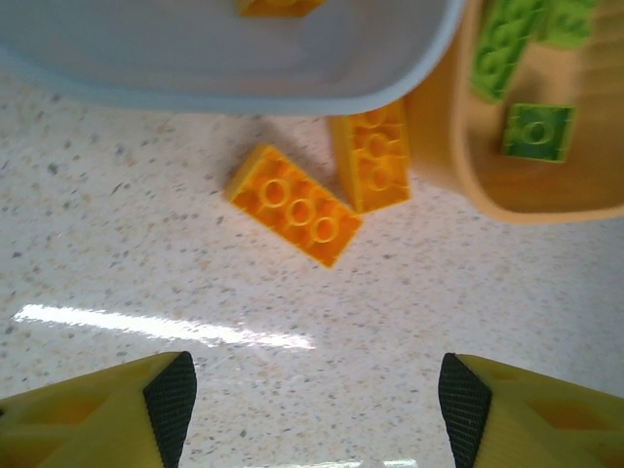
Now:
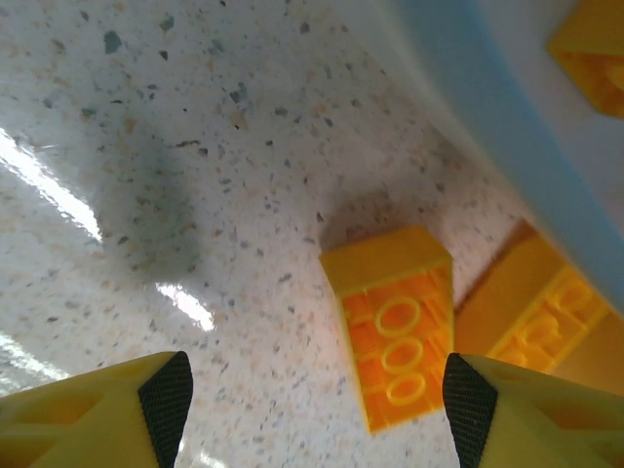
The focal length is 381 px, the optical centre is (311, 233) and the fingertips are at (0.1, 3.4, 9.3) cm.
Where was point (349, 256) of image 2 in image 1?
[233, 183]
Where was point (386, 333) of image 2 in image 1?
[278, 205]
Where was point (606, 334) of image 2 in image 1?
[416, 116]
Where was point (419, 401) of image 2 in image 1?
[341, 230]
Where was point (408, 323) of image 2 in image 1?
[284, 192]
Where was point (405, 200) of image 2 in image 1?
[245, 137]
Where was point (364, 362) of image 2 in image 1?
[286, 231]
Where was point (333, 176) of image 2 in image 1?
[197, 153]
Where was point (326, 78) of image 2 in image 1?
[151, 113]
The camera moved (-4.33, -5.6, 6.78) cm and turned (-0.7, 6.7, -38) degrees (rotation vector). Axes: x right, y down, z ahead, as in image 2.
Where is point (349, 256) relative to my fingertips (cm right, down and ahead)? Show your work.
Match in image 1: (233, 183)
Lens distortion: small
With the camera's turn undone = (233, 183) rotated by (0.7, -6.7, 38) degrees = (239, 124)
Parallax in y = 124 - 256 = -132 px
Pixels from centre = 124 - 233 = -109 px
Depth = (focal length * move down - pixels from centre * move ahead) / parallax = (381 * (-5.6) - (-109) * 6.78) / (-132) = (-2133.6 - (-739.02)) / (-132) = -1394.58 / (-132) = 10.6 cm
Right of the camera = (x - centre x) * depth / focal length = (349 - 311) * 10.6 / 381 = 1.1 cm
Down from the camera = (y - centre y) * depth / focal length = (256 - 233) * 10.6 / 381 = 0.6 cm
Offset = (right, down, depth) - fingertips = (1.1, 0.6, 10.6) - (0.1, 3.4, 9.3) = (1.0, -2.8, 1.3) cm
If I closed now, would that point be between the fingertips? no
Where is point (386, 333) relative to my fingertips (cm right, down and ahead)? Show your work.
Match in image 1: (278, 205)
Lens distortion: small
With the camera's turn undone = (278, 205) rotated by (0.7, -6.7, 38) degrees = (262, 171)
Parallax in y = 171 - 333 = -162 px
Pixels from centre = 171 - 233 = -62 px
Depth = (focal length * move down - pixels from centre * move ahead) / parallax = (381 * (-5.6) - (-62) * 6.78) / (-162) = (-2133.6 - (-420.36)) / (-162) = -1713.24 / (-162) = 10.6 cm
Right of the camera = (x - centre x) * depth / focal length = (386 - 311) * 10.6 / 381 = 2.1 cm
Down from the camera = (y - centre y) * depth / focal length = (333 - 233) * 10.6 / 381 = 2.8 cm
Offset = (right, down, depth) - fingertips = (2.1, 2.8, 10.6) - (0.1, 3.4, 9.3) = (2.0, -0.6, 1.3) cm
If I closed now, would that point be between the fingertips? maybe
